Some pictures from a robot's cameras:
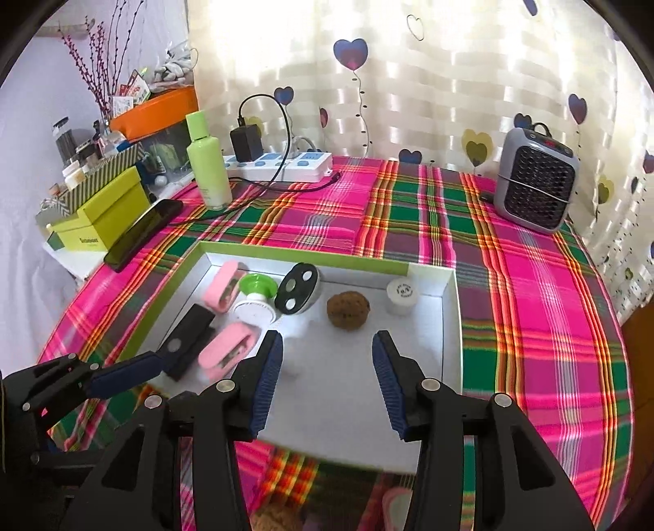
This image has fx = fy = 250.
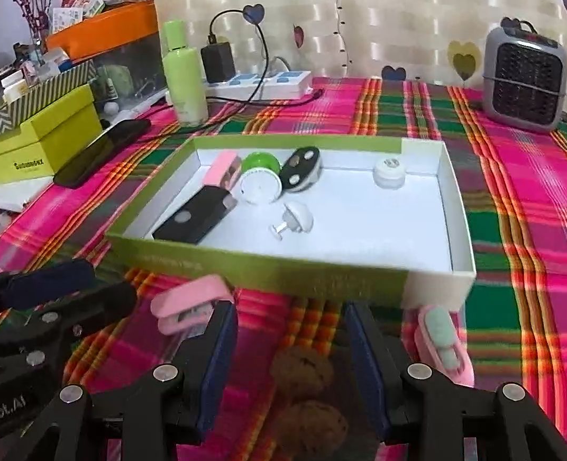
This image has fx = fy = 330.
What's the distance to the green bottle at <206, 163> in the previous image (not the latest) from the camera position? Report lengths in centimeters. approx. 29.5 cm
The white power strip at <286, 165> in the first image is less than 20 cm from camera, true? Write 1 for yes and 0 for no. 0
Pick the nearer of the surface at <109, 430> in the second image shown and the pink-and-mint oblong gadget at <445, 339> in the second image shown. the surface at <109, 430> in the second image shown
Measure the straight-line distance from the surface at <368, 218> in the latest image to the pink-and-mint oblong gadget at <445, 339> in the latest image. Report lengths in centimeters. approx. 12.1 cm
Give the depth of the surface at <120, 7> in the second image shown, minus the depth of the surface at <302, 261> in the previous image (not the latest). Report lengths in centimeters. 22.7 cm
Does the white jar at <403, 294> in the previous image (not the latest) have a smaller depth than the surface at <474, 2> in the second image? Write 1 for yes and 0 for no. 1
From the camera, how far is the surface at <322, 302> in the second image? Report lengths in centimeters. approx. 18.9 cm
